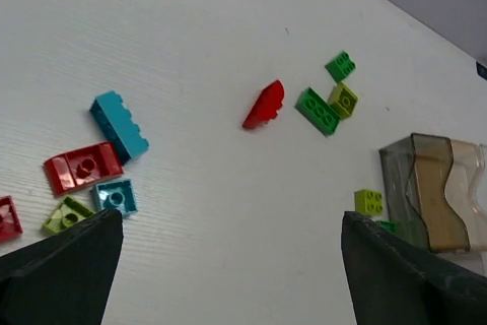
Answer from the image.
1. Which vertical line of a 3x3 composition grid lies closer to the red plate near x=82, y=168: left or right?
left
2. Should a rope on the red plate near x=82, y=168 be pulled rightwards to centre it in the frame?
yes
